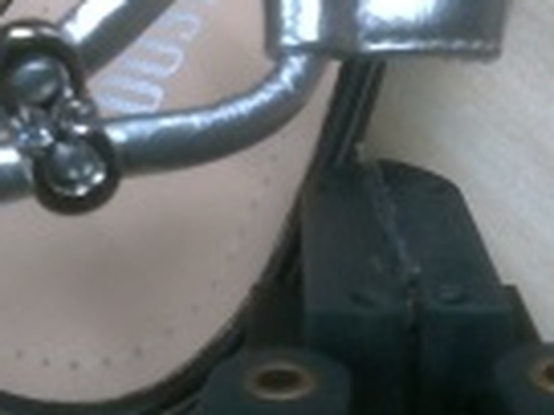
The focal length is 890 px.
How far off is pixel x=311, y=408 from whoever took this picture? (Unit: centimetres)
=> 6.4
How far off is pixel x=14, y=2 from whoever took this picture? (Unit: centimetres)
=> 12.3
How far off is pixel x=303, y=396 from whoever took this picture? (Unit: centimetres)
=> 6.6
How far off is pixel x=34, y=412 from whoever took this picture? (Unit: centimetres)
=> 10.4
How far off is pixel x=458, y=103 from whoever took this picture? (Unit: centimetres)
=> 14.7
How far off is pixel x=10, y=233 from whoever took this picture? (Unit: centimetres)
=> 11.1
